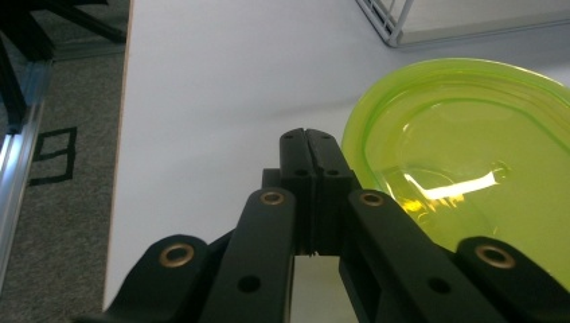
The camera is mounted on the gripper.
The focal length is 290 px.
(1) Which one is closer to the lens, the spot at <39, 271> or the spot at <79, 92>, in this image?
Solution: spot at <39, 271>
(2) How much farther from the viewer is the spot at <214, 49> than the spot at <270, 160>, in centimeters? Just the number.
Solution: 4.5
(3) Using depth, how far is the spot at <214, 49> from the spot at <20, 102>, in centimeters? Just the number.
Solution: 124.9
